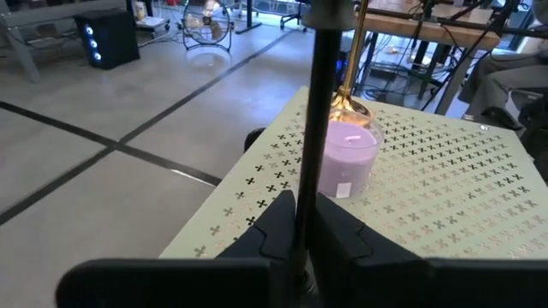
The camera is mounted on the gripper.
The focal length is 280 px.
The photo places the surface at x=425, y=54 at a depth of 2.95 m.
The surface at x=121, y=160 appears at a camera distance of 1.87 m.
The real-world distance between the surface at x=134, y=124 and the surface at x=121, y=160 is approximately 0.49 m.
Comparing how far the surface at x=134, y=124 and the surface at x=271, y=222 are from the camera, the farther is the surface at x=134, y=124.
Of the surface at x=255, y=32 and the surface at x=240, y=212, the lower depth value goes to the surface at x=240, y=212.
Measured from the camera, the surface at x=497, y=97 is 1.76 m away.
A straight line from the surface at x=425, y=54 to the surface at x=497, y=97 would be 1.40 m long.
